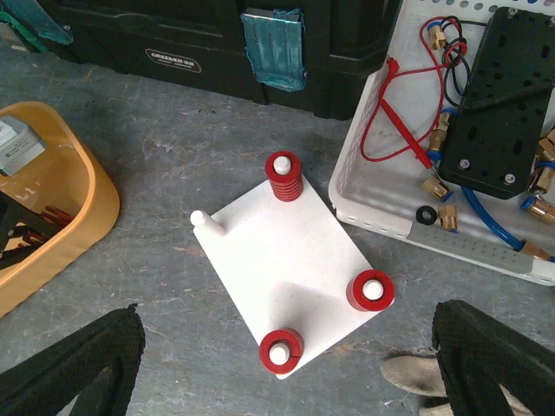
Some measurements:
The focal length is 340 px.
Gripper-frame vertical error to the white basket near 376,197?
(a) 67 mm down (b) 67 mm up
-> a
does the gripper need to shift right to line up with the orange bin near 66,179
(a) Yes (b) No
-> b
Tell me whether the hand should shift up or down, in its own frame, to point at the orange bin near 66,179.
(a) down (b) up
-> a
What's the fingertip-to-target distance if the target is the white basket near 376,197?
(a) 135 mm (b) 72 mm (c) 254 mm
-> c
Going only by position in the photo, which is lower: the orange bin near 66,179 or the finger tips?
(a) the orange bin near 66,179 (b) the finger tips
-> b
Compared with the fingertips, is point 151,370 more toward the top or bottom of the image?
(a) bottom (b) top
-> a
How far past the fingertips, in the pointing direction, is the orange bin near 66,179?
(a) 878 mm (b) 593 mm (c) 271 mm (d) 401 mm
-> c
